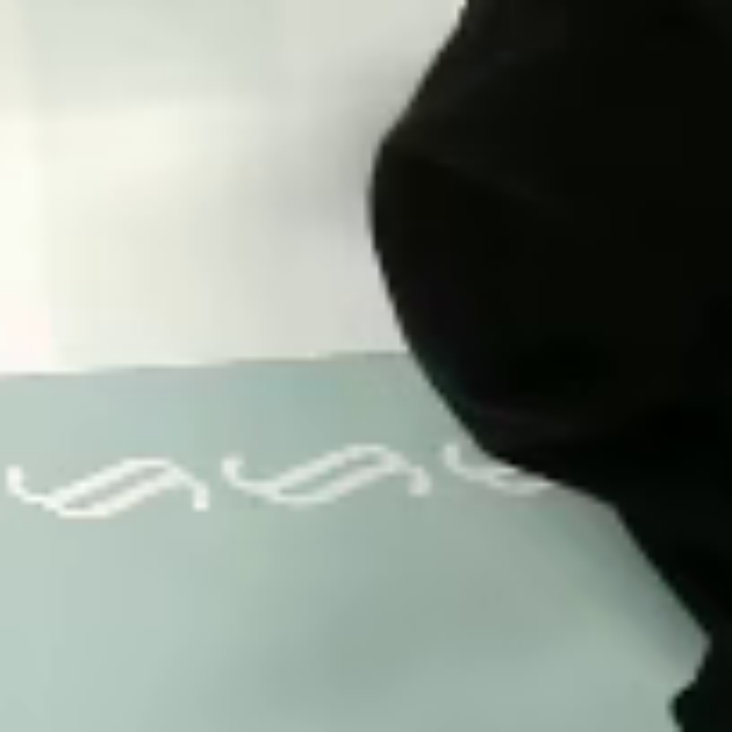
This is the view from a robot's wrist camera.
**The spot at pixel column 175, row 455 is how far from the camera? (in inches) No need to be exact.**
11in.

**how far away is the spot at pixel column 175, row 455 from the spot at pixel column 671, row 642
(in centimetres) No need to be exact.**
9cm.

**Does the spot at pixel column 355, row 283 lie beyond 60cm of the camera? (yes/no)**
No.

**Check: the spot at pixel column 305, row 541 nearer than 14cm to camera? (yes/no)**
No.

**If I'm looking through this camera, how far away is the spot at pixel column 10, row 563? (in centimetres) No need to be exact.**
28cm.

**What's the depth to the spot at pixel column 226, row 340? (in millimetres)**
273mm.

